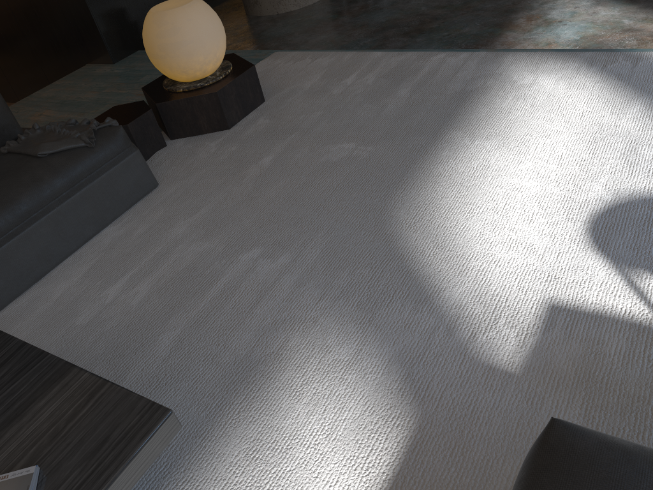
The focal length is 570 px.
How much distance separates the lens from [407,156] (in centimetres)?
258

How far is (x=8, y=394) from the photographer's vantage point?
1.44m

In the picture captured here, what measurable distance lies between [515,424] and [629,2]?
459 centimetres

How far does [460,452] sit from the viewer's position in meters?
1.40

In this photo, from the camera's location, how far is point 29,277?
2358mm

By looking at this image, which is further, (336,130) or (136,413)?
(336,130)

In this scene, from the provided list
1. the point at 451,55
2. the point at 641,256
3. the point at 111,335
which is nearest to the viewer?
the point at 641,256

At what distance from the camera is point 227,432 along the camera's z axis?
1.59 metres

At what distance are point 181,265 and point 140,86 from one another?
243 centimetres

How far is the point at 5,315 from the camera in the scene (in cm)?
226

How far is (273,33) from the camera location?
241 inches

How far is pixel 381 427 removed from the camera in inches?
59.2

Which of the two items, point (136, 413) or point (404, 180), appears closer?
point (136, 413)

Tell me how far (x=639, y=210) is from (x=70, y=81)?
4376mm

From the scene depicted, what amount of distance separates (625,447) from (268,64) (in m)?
3.53

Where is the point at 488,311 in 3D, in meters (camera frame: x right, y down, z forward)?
(0.50, 0.21, 1.75)

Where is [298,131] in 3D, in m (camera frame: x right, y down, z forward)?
(-0.15, -0.60, 3.00)

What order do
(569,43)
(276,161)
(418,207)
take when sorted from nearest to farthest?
(418,207) → (276,161) → (569,43)

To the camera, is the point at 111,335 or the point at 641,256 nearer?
the point at 641,256

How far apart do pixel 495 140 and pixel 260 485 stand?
1.79 m

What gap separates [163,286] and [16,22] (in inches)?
169

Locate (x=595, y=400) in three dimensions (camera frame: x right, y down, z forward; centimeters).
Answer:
(68, 40, 144)

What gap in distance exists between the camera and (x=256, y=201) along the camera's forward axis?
2.54 m
